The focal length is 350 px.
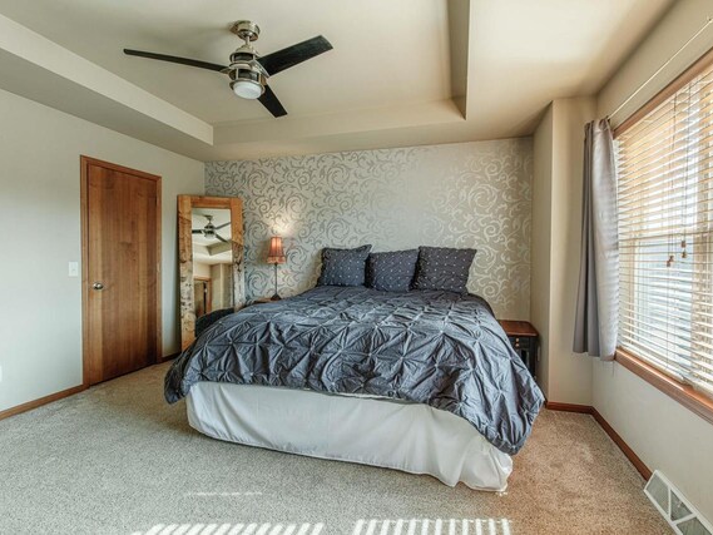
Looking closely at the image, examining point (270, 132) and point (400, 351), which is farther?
point (270, 132)

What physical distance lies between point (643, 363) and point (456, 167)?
2.32 metres

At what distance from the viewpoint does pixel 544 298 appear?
2.84 metres

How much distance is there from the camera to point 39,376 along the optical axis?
9.11 ft

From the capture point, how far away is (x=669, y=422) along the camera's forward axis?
1.63 metres

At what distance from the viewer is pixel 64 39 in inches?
89.0

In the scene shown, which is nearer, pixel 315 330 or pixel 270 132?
pixel 315 330

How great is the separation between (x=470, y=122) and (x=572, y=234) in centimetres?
124

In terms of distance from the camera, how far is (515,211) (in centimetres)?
342

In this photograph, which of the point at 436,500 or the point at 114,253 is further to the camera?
the point at 114,253

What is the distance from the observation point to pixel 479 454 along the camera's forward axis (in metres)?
1.69

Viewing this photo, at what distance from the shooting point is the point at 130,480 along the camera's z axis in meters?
1.82

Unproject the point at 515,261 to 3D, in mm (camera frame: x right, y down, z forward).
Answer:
(1549, -62, 3436)

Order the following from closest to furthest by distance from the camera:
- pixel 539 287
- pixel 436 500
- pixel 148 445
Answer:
pixel 436 500, pixel 148 445, pixel 539 287

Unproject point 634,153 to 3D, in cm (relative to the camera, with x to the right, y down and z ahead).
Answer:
(167, -69, 212)

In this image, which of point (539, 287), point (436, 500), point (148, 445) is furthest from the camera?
point (539, 287)

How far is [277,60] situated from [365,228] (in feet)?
6.67

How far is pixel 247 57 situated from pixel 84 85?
1.33m

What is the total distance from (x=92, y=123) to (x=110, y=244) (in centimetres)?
108

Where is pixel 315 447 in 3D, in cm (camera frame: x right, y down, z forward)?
(-23, 101, 199)

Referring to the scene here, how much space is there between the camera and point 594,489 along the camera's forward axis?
68.3 inches

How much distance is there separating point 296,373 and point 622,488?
1.72 metres

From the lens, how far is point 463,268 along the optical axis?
3312 millimetres
